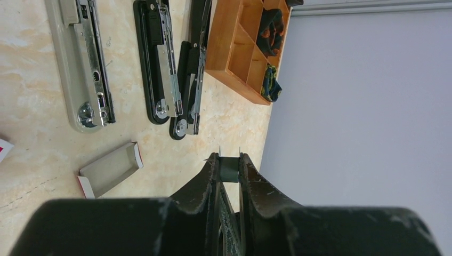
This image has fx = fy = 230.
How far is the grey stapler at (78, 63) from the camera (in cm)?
20.4
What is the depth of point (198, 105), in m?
0.362
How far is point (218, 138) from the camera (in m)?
0.497
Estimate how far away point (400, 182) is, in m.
0.659
